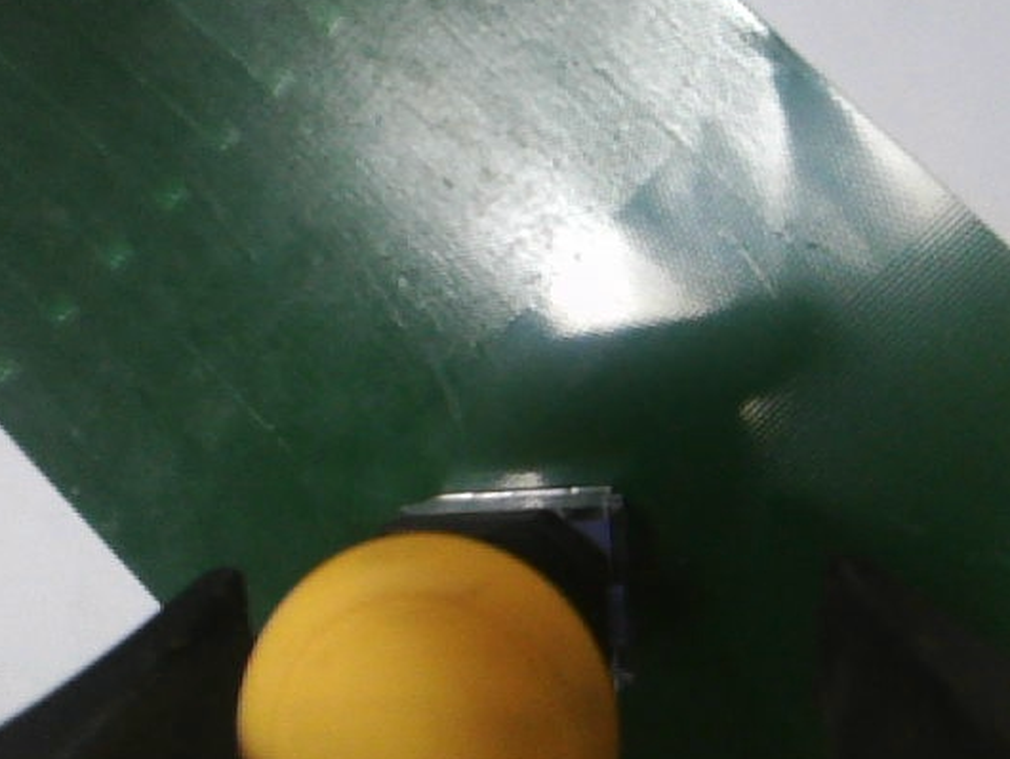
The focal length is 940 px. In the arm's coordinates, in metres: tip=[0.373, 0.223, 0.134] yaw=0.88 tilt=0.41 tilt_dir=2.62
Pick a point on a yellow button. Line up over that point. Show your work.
Yellow button: at (429, 717)
Where the gripper would land: (556, 638)
Offset right in the picture ≈ -0.010 m
Offset up in the picture ≈ 0.000 m
Picture right, in the arm's axes = (cos(yaw), sin(yaw)) = (cos(0.88), sin(0.88)) = (0.637, 0.771)
Picture up, in the arm's axes = (-sin(yaw), cos(yaw)) = (-0.771, 0.637)
Move = offset right × picture right + offset up × picture up = -0.010 × (0.637, 0.771) + 0.000 × (-0.771, 0.637) = (-0.006, -0.008) m
New position = tip + move = (0.373, 0.223) + (-0.006, -0.008) = (0.367, 0.215) m
Length of the move = √((-0.006)² + (-0.008)²) = 0.010 m
Lined up before the move (within 0.02 m)? 0.010 < 0.02, so yes
